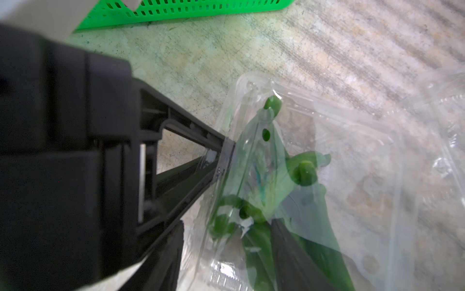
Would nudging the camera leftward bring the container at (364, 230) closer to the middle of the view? no
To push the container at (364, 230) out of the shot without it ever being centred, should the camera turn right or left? left
